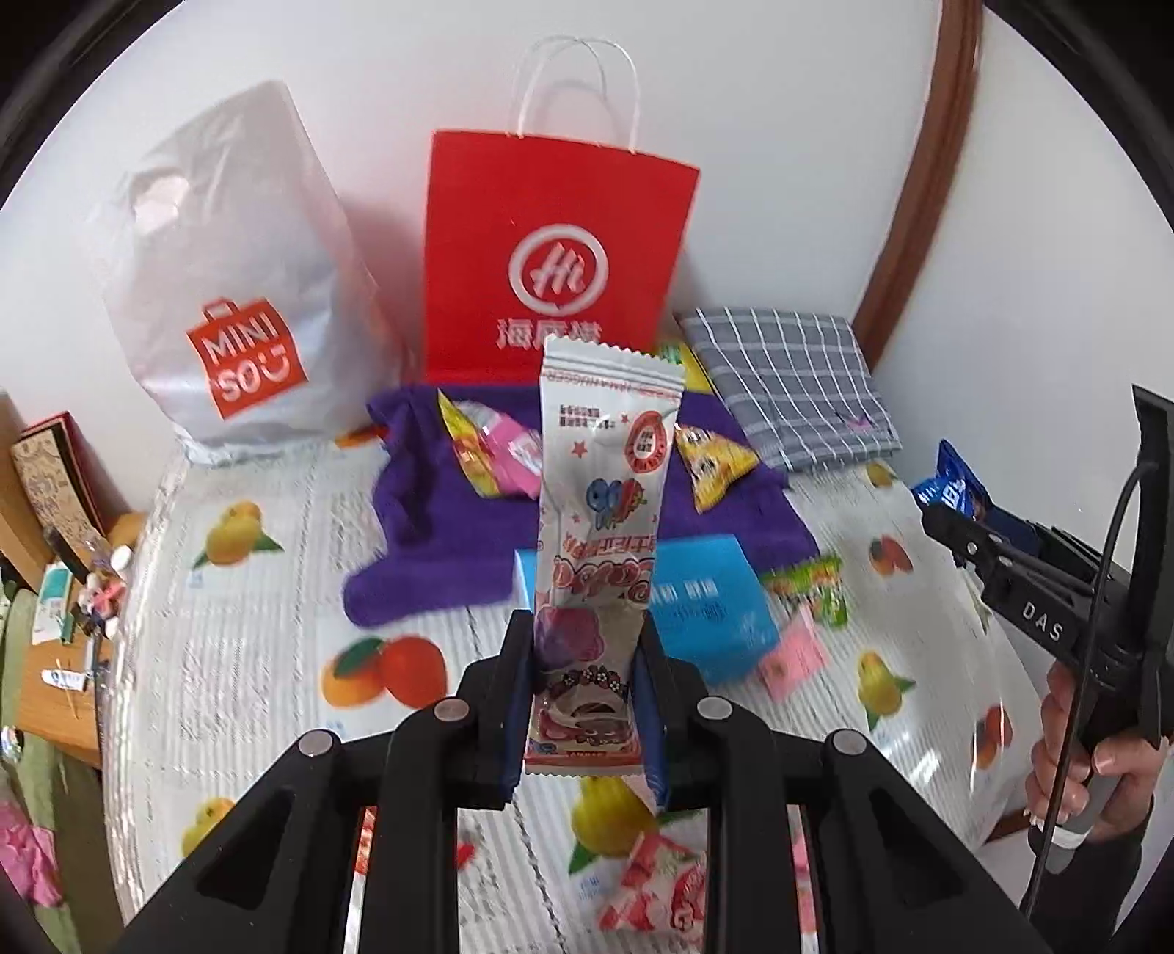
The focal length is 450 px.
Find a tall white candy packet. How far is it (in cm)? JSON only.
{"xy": [609, 402], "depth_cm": 8.5}
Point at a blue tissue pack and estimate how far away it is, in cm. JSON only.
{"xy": [706, 604], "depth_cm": 25.8}
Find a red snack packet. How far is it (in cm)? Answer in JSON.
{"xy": [662, 886], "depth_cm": 17.3}
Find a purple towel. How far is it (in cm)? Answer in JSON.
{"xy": [454, 541], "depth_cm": 32.2}
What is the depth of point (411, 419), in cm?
36.8
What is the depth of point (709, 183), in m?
0.414
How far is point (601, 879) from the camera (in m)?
0.186
